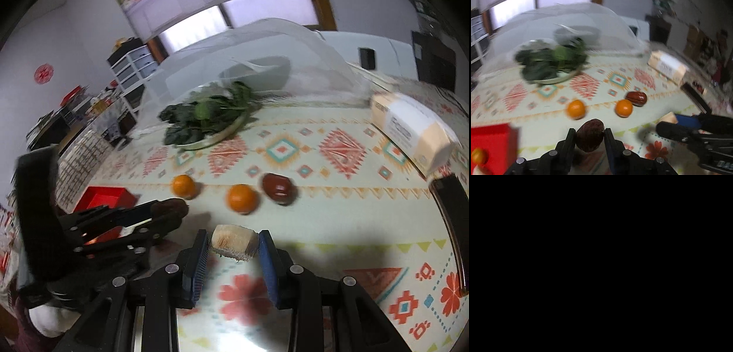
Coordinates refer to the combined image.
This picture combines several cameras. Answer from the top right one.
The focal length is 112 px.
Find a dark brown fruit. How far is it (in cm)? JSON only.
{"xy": [589, 137], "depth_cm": 11.2}
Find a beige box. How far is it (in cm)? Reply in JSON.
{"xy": [667, 67], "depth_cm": 29.3}
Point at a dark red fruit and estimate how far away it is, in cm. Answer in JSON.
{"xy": [637, 98], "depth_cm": 21.6}
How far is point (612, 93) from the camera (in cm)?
25.3
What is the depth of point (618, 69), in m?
0.32
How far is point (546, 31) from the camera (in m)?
0.37
